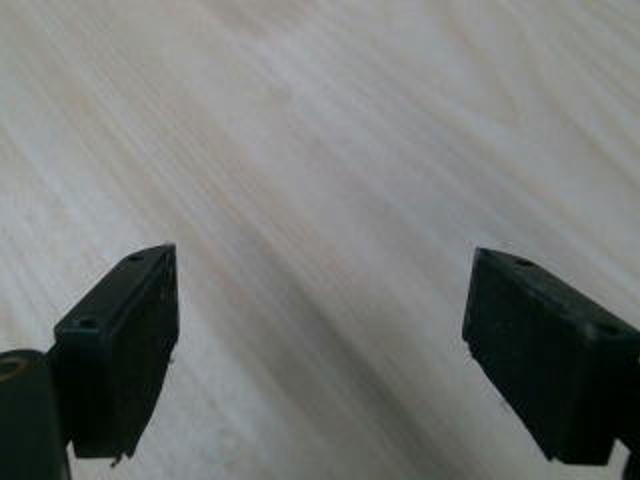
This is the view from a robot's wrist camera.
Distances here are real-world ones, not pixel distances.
> distance the point at <475, 173> and the point at <35, 257>
They're about 14.6 centimetres apart.
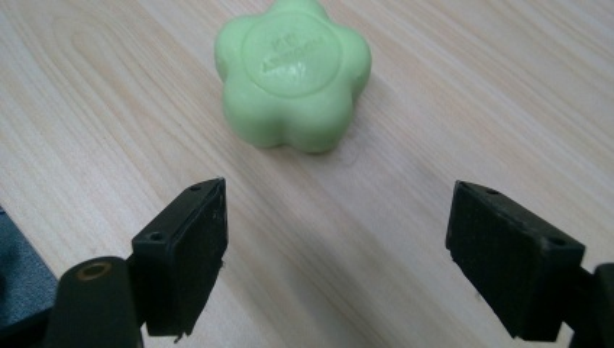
> distance the point at <545, 205> and the point at <481, 196>
They're about 9.2 centimetres apart.
